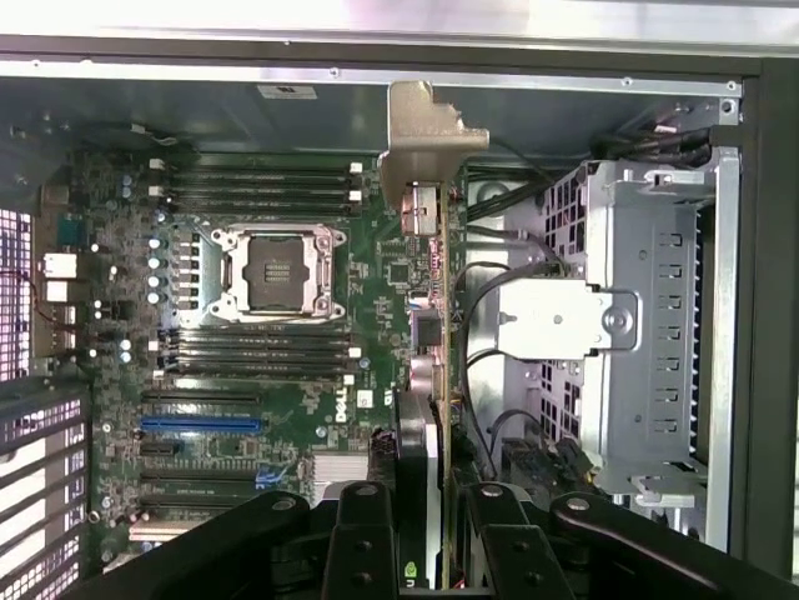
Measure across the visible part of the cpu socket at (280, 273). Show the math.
True span: about 8.3 cm
Edge pixels: (222, 273), (332, 273)
Span in the image = 332 - 222 = 110 px
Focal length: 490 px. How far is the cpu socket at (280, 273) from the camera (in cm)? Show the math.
Distance from the camera = focal length * true span / span in the image = 490 * 8.3 / 110 = 37.0 cm
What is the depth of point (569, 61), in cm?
23.1
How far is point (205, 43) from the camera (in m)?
0.227
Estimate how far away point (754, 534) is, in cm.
23.2
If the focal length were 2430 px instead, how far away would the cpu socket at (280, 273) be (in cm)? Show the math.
Distance from the camera = focal length * true span / span in the image = 2430 * 8.3 / 110 = 183.4 cm
